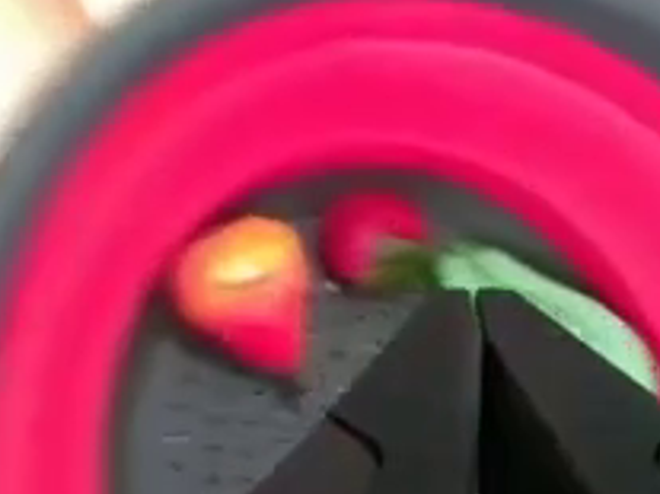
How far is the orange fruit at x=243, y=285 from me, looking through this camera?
9 in
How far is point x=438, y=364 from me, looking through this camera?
3 in
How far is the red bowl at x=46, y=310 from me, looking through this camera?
8 in
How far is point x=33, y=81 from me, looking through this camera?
16 in
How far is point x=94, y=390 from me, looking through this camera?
8 in
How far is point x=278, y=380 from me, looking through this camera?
10 in
